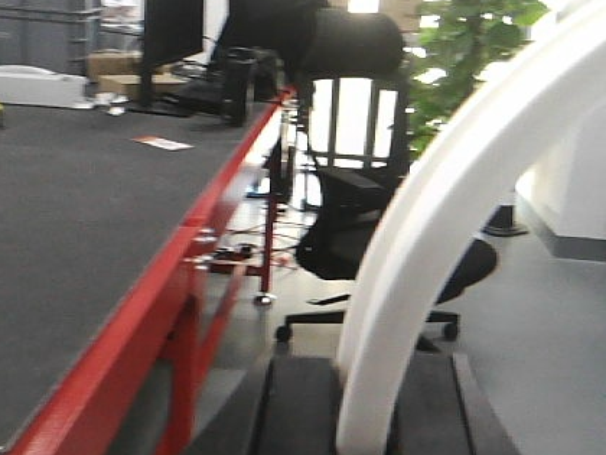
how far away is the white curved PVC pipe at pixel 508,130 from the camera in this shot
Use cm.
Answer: 8.2 cm
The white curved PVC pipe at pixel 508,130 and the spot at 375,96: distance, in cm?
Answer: 241.2 cm
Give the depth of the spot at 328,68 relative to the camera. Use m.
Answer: 2.192 m
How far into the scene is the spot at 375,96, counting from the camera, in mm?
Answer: 2442 mm
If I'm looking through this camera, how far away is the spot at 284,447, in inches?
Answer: 3.6 in
